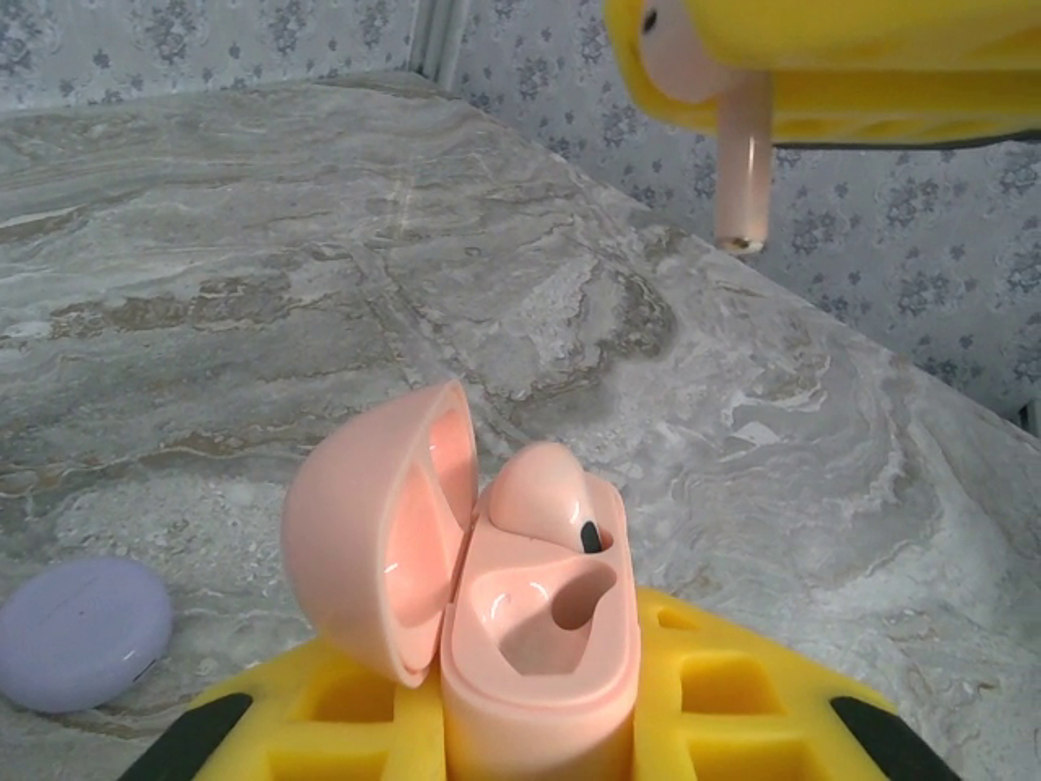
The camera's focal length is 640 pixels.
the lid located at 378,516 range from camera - 5.7 cm.
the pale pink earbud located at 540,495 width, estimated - 1.3 cm.
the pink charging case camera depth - 6.4 cm.
